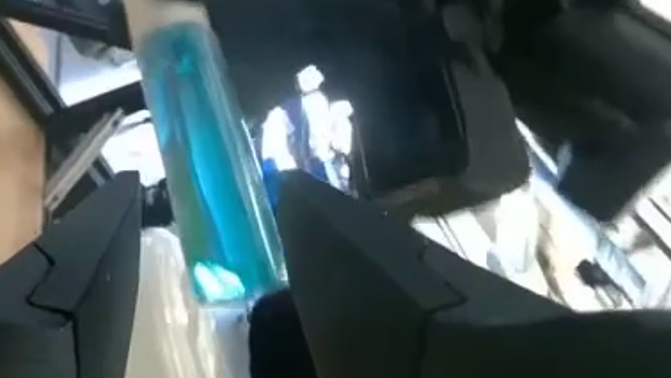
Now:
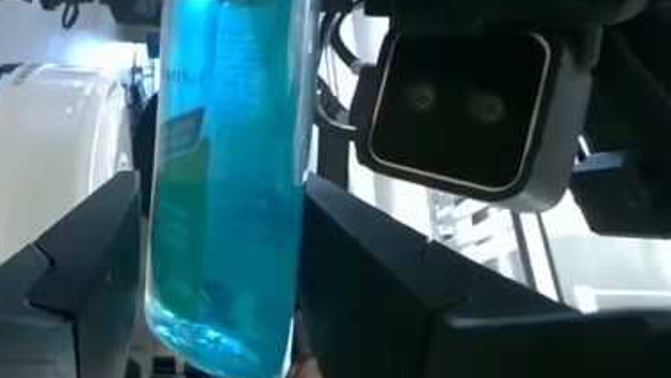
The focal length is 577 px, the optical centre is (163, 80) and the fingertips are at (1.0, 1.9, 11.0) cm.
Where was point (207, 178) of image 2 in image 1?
[202, 198]
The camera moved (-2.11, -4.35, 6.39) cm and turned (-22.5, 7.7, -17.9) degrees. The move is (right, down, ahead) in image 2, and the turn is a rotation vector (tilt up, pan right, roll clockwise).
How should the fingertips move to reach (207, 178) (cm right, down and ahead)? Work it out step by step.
Same point in image 1: (202, 198)
Lens distortion: small
Corrected for the turn = (202, 198) rotated by (22.5, -7.7, 17.9) degrees = (122, -34)
Shift in y = -34 - 178 = -212 px
Pixels from centre = -34 - 80 = -114 px
Depth = (focal length * move down - pixels from centre * move ahead) / shift = (577 * (-4.35) - (-114) * 6.39) / (-212) = (-2509.95 - (-728.46)) / (-212) = -1781.49 / (-212) = 8.4 cm
Right of the camera = (x - centre x) * depth / focal length = (207 - 163) * 8.4 / 577 = 0.6 cm
Down from the camera = (y - centre y) * depth / focal length = (178 - 80) * 8.4 / 577 = 1.4 cm
Offset = (right, down, depth) - fingertips = (0.6, 1.4, 8.4) - (1.0, 1.9, 11.0) = (-0.4, -0.5, -2.6) cm
Would the fingertips close on that exact spot? maybe
